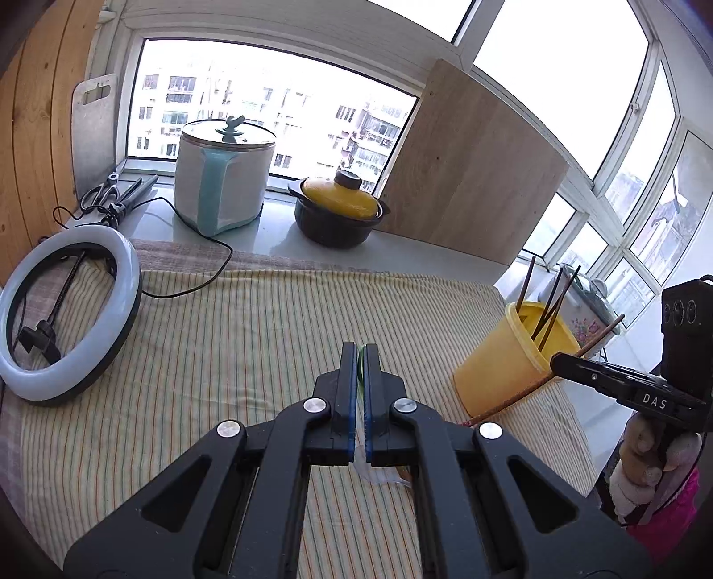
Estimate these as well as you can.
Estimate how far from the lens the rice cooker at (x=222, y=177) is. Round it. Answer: about 31 centimetres
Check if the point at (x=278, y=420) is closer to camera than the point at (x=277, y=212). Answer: yes
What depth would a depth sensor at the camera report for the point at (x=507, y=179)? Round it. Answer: about 59 centimetres
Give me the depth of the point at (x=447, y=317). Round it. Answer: about 47 centimetres
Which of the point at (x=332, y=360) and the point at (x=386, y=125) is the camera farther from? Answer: the point at (x=386, y=125)
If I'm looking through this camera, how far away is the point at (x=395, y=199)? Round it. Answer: about 57 centimetres
